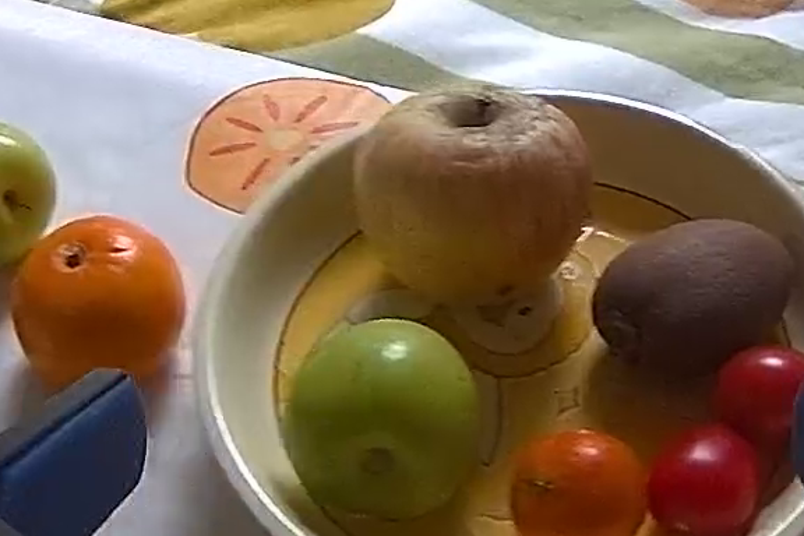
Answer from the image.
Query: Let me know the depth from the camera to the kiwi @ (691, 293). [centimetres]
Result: 29 centimetres, roughly.
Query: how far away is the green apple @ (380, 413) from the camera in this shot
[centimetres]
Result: Its depth is about 25 centimetres.
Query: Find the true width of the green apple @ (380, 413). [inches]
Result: roughly 2 inches
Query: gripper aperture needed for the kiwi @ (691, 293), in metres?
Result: Looks like 0.04 metres.
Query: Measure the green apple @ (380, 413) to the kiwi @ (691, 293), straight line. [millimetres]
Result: Around 96 millimetres, point to point.
